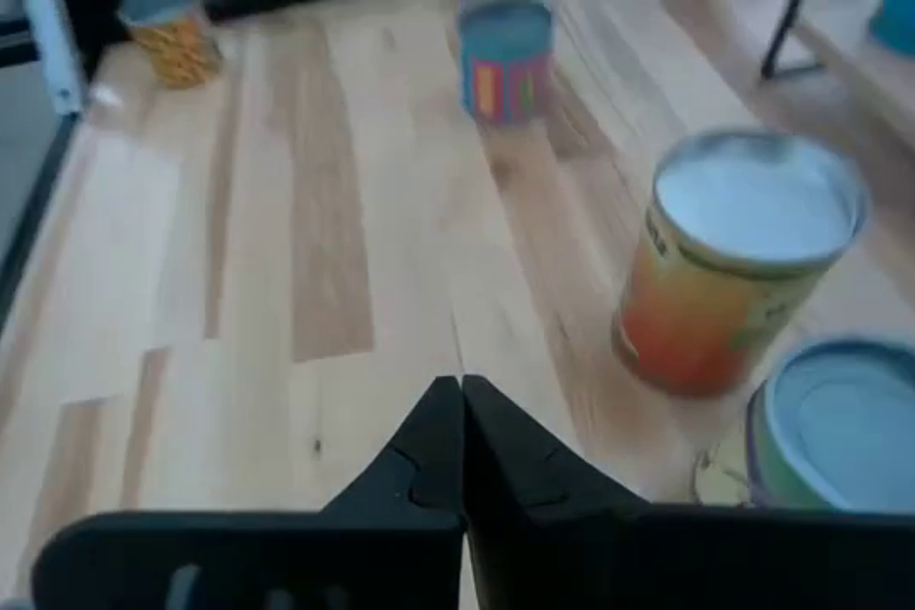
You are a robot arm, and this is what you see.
Question: sideways and vertical correction to aim the gripper at the blue-topped can near (x=505, y=27)?
Answer: 5.7 centimetres right; 10.2 centimetres up

Question: In a straight line, how far is the yellow patterned can near (x=754, y=221) from the fingertips?
Answer: 14.7 centimetres

Question: How far forward of the tool tip is the blue-topped can near (x=505, y=27), along the tool axis?
Answer: 30.4 centimetres

